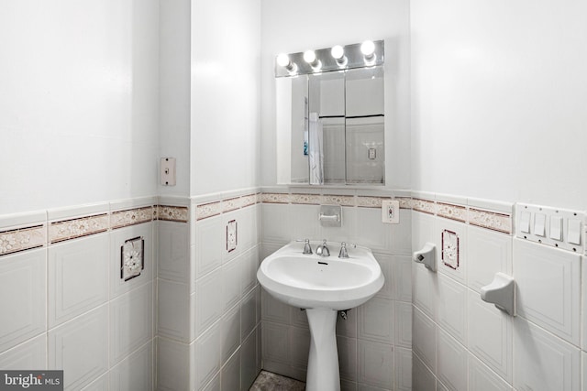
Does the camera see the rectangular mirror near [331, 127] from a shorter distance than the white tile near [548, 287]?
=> No.
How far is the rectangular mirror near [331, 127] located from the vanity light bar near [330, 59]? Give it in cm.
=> ~34.5 cm.
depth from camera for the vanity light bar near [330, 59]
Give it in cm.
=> ~163.9 cm.
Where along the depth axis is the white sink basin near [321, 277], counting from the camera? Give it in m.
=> ~1.553 m.
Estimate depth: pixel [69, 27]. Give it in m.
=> ~0.946 m.
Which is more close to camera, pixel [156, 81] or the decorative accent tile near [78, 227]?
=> The decorative accent tile near [78, 227].
